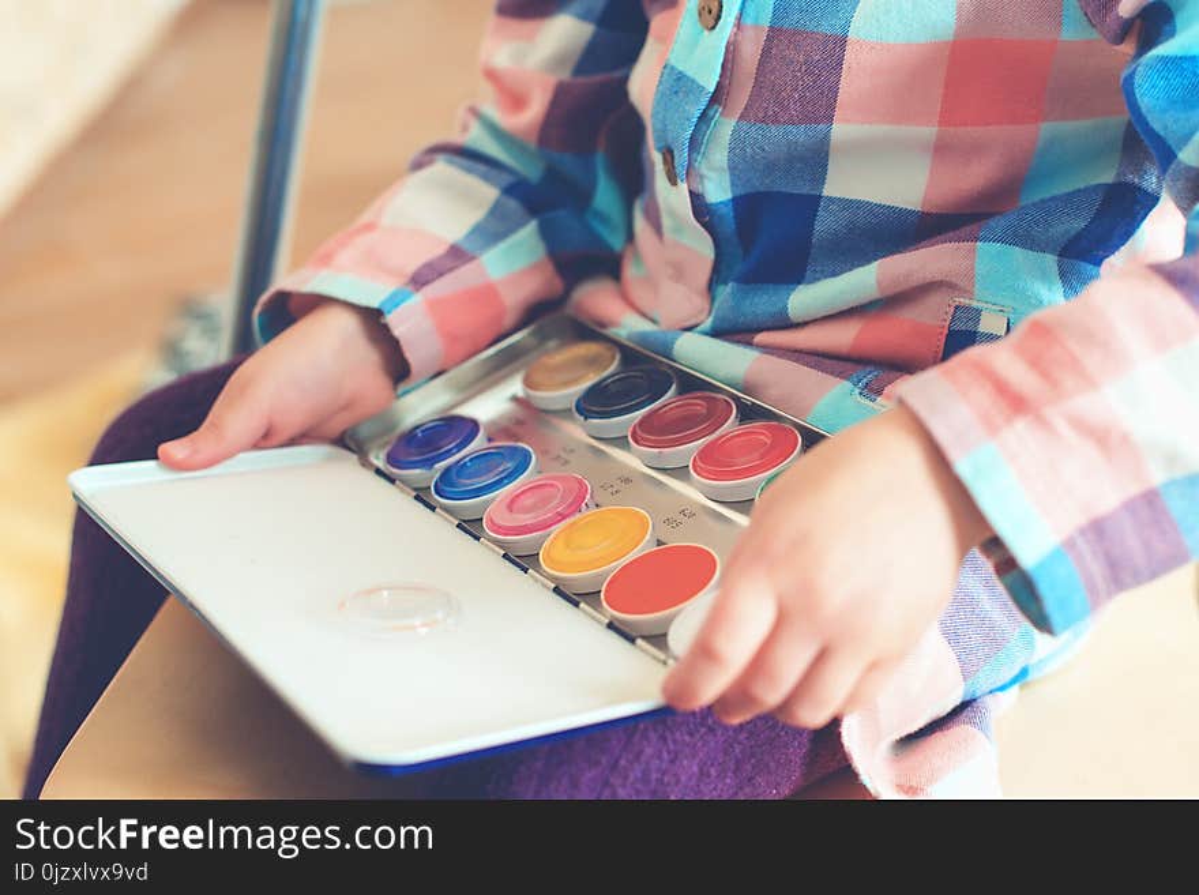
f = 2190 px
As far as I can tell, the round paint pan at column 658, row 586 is 54 cm from the camera.
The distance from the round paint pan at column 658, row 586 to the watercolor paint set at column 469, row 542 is 6 cm.
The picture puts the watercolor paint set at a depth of 58 cm.
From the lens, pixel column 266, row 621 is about 53 cm away.
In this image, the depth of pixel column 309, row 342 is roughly 66 cm.
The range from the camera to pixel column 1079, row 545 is 50 cm.
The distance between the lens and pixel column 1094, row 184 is 58 cm.
